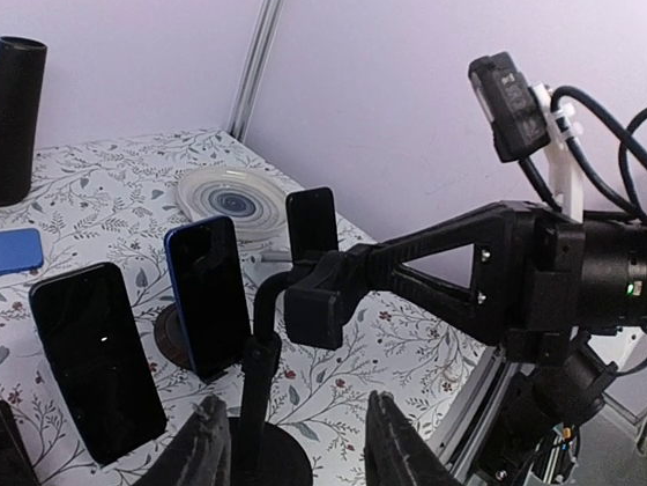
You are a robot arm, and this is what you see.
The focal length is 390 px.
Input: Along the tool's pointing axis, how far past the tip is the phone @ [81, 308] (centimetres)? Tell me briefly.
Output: Roughly 12.0 centimeters.
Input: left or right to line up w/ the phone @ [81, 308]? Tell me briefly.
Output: From what I can see, left.
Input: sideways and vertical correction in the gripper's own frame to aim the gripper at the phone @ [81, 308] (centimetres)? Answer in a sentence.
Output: You'd move 14.5 centimeters to the left and 7.1 centimeters down.
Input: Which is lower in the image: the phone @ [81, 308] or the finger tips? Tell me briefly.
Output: The finger tips are lower in the image.
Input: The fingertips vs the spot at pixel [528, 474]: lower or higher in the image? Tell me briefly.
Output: In the image, the fingertips appear higher than the spot at pixel [528, 474].
